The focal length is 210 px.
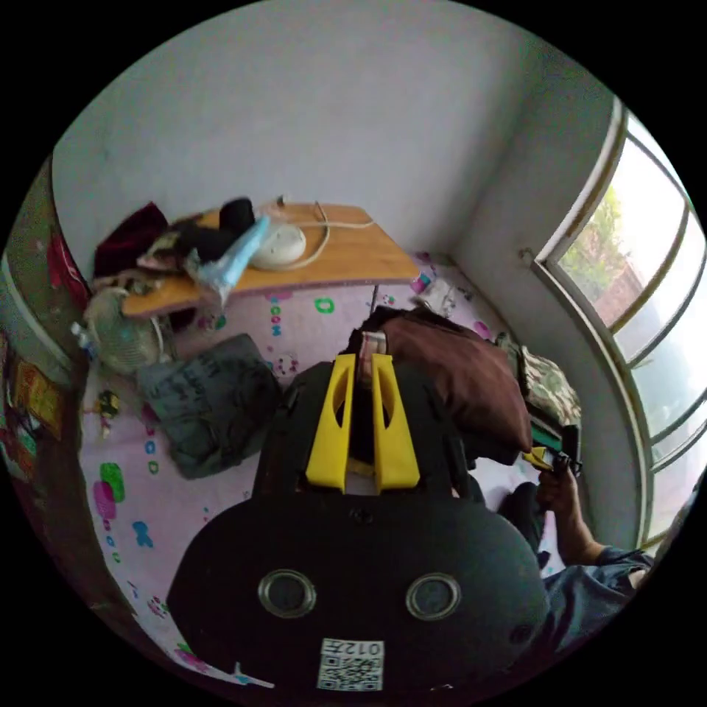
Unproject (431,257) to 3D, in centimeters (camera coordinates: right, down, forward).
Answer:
(71.6, -96.1, 173.9)

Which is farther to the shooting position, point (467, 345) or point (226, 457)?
point (226, 457)

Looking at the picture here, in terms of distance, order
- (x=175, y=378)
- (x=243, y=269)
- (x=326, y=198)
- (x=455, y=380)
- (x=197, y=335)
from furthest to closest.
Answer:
(x=326, y=198)
(x=197, y=335)
(x=175, y=378)
(x=243, y=269)
(x=455, y=380)

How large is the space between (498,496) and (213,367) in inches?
53.62

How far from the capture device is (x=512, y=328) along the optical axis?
1.442 metres

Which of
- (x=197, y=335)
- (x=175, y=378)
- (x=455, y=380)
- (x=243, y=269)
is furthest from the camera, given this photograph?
(x=197, y=335)

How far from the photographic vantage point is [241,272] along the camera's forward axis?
40.5 centimetres

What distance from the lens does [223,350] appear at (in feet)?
2.103

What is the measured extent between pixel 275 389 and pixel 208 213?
29.80 inches

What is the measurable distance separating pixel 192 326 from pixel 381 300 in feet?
3.509

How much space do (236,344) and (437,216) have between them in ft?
5.658

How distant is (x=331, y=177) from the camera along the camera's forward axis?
925 millimetres

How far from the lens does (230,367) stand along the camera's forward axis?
637 millimetres

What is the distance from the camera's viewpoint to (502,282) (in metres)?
1.414

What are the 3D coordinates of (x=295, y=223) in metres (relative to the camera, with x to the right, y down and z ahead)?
(-0.203, -0.459, 0.597)

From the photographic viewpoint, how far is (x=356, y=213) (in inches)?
30.70

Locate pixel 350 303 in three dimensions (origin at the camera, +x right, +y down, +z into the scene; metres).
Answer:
(-0.028, -0.324, 1.161)

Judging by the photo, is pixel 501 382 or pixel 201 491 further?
pixel 201 491

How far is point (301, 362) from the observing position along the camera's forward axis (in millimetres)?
898

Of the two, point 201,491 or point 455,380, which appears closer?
point 455,380

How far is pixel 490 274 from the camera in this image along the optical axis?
4.917ft

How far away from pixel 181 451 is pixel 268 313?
740mm

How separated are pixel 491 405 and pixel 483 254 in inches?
70.27
